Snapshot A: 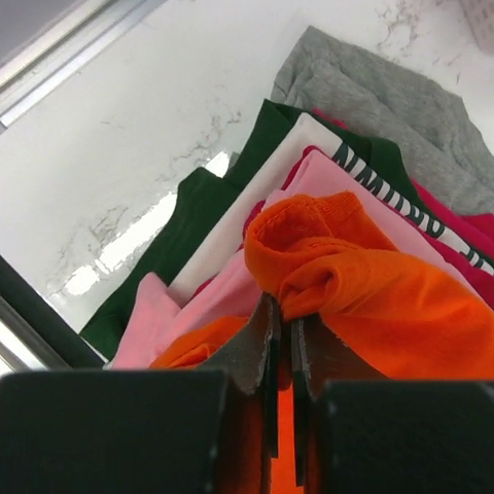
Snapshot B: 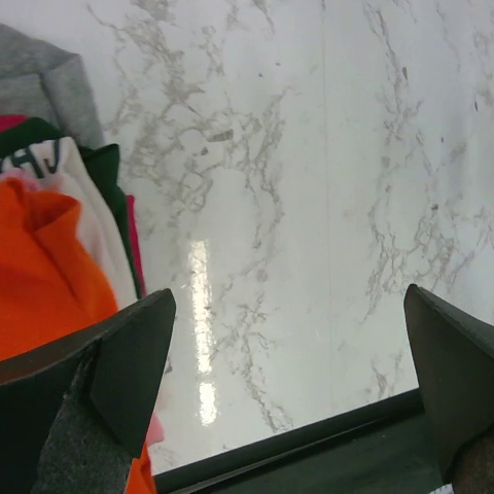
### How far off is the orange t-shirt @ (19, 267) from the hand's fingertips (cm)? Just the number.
13.5

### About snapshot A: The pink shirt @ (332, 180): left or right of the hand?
right

